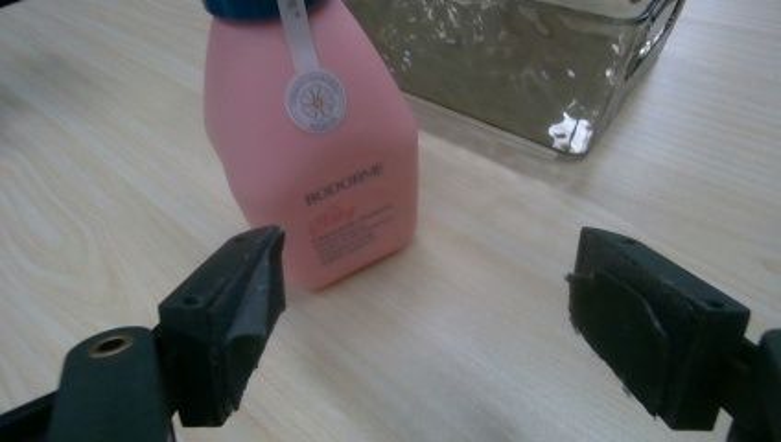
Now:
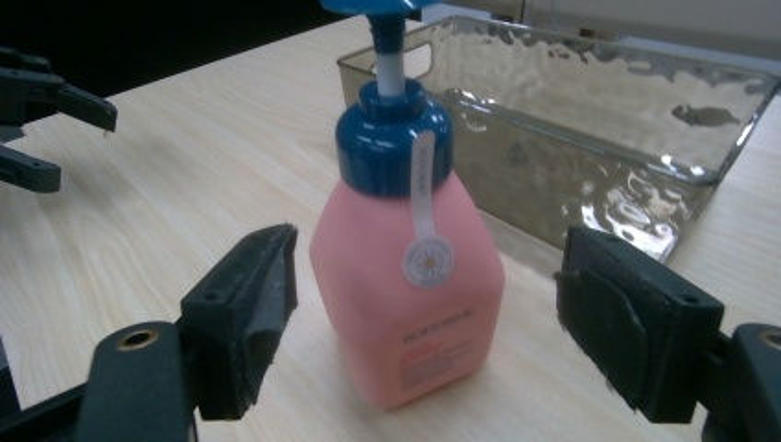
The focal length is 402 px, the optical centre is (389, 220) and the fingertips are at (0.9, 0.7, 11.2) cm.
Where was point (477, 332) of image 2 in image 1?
[394, 196]
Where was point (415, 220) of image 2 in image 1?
[292, 49]
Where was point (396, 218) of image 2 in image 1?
[271, 47]
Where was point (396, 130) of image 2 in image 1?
out of view
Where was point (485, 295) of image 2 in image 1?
[394, 147]
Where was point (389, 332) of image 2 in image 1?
[286, 189]
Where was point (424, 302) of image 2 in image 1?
[320, 152]
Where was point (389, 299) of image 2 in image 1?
[277, 147]
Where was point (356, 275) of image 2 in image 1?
[240, 123]
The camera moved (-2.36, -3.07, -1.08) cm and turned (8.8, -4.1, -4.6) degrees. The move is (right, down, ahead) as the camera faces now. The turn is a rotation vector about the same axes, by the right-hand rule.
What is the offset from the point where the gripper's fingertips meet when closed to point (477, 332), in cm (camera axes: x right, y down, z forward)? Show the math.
Match in image 1: (394, 196)
Lens distortion: small
With the camera's turn undone = (394, 196) rotated by (-8.8, 4.1, 4.6) degrees = (422, 260)
Parallax in y = 260 - 332 = -72 px
Pixels from centre = 260 - 220 = 40 px
Depth = (focal length * move down - pixels from centre * move ahead) / parallax = (402 * (-3.07) - 40 * (-1.08)) / (-72) = (-1234.14 - (-43.2)) / (-72) = -1190.94 / (-72) = 16.5 cm
Right of the camera = (x - centre x) * depth / focal length = (477 - 389) * 16.5 / 402 = 3.6 cm
Down from the camera = (y - centre y) * depth / focal length = (332 - 220) * 16.5 / 402 = 4.6 cm
Offset = (right, down, depth) - fingertips = (3.6, 4.6, 16.5) - (0.9, 0.7, 11.2) = (2.7, 3.9, 5.3) cm
If I closed now, would that point be between the fingertips? no
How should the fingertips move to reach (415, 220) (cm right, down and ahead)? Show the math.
Match in image 1: (292, 49)
Lens distortion: small
With the camera's turn undone = (292, 49) rotated by (-8.8, 4.1, 4.6) degrees = (337, 114)
Parallax in y = 114 - 220 = -106 px
Pixels from centre = 114 - 220 = -106 px
Depth = (focal length * move down - pixels from centre * move ahead) / parallax = (402 * (-3.07) - (-106) * (-1.08)) / (-106) = (-1234.14 - 114.48) / (-106) = -1348.62 / (-106) = 12.7 cm
Right of the camera = (x - centre x) * depth / focal length = (415 - 389) * 12.7 / 402 = 0.8 cm
Down from the camera = (y - centre y) * depth / focal length = (220 - 220) * 12.7 / 402 = 0.0 cm
Offset = (right, down, depth) - fingertips = (0.8, 0.0, 12.7) - (0.9, 0.7, 11.2) = (-0.1, -0.7, 1.5) cm
If I closed now, would that point be between the fingertips? no
